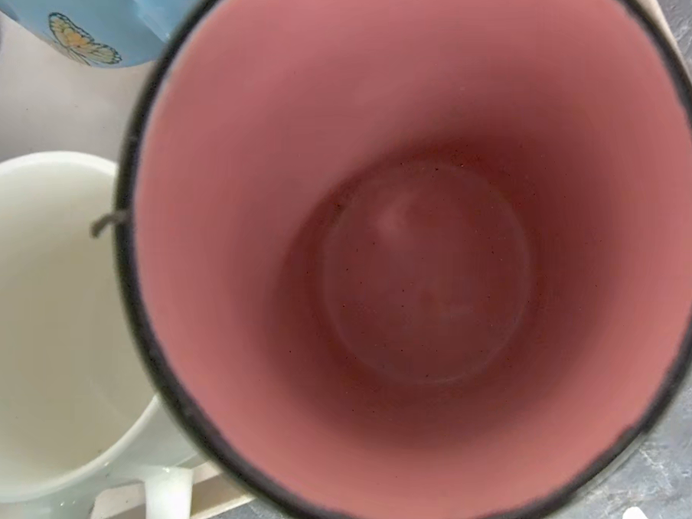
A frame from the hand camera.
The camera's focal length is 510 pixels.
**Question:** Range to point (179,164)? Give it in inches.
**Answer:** Estimated at 3.4 inches.

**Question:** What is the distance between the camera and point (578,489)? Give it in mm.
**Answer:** Somewhere near 64 millimetres.

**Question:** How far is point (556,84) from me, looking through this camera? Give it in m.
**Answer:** I'd say 0.089 metres.

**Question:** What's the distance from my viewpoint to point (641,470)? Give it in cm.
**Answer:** Roughly 19.5 centimetres from the viewpoint.

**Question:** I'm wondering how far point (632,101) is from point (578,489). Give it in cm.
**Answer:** Close to 5.5 centimetres.

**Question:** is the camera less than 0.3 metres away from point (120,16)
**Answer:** Yes.

